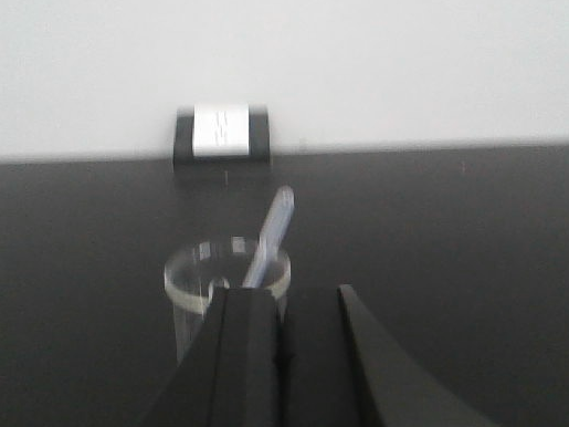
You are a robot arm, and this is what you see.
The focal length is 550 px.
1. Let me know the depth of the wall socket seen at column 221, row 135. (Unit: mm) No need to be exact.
Maybe 824 mm.
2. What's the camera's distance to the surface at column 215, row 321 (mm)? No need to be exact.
104 mm.
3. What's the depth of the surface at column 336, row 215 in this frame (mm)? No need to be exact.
It's 641 mm away.
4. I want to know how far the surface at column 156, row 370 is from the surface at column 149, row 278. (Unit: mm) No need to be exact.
Looks like 137 mm.
